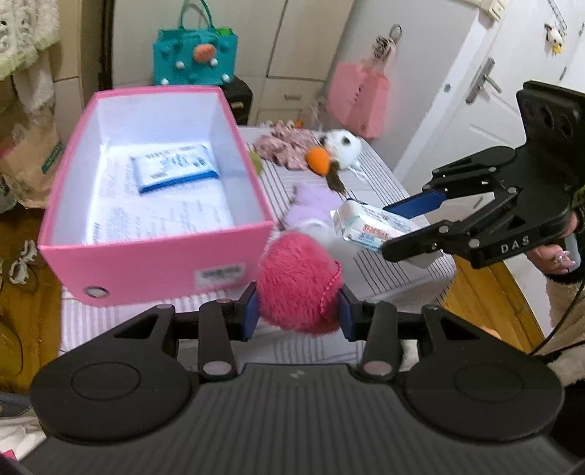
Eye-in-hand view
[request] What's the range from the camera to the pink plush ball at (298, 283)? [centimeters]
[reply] Roughly 14.0 cm.
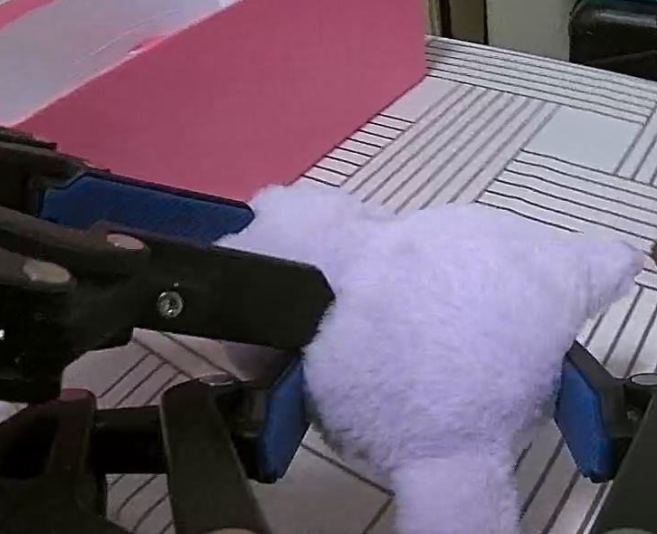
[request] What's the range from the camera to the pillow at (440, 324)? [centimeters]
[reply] Roughly 12.5 cm.
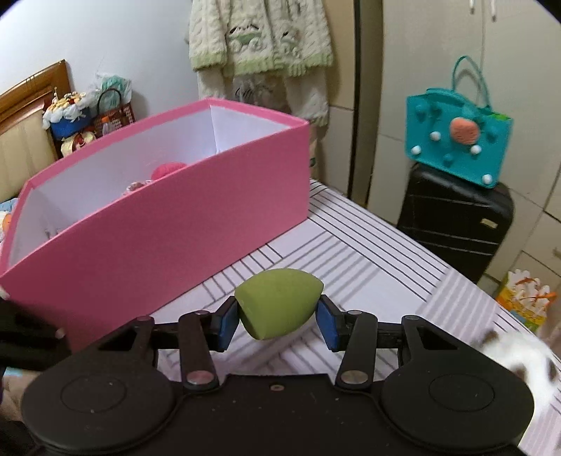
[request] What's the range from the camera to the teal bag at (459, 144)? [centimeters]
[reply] Roughly 53.2 cm.
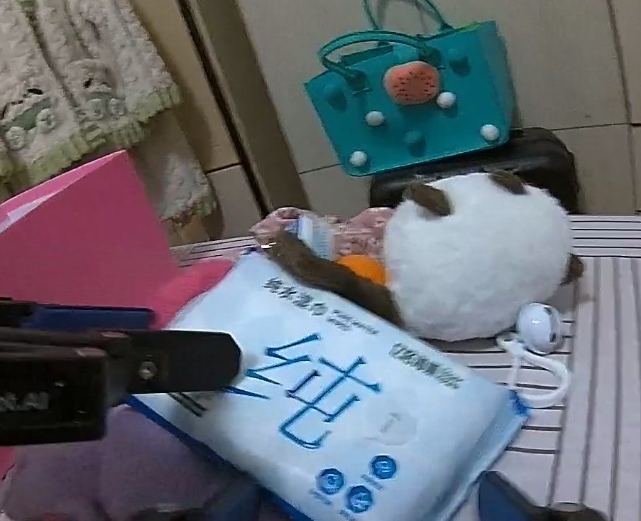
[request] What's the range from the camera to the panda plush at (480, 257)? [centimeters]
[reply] Roughly 19.8 cm.
